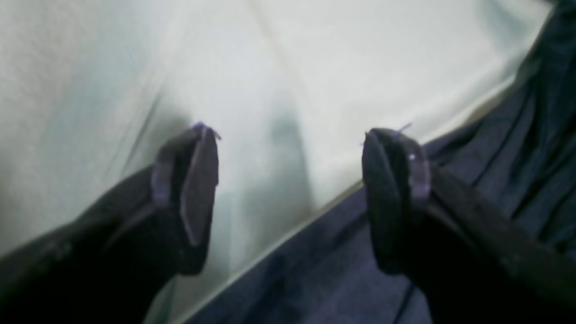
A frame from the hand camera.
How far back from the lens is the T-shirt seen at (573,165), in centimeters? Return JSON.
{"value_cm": 23.3}
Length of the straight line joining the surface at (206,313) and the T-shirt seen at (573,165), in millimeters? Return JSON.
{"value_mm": 261}
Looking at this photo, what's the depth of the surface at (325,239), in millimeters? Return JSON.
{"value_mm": 174}
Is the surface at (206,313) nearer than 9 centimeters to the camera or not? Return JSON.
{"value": false}
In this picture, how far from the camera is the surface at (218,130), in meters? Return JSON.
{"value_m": 0.162}
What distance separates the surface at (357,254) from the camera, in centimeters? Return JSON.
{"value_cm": 17.9}
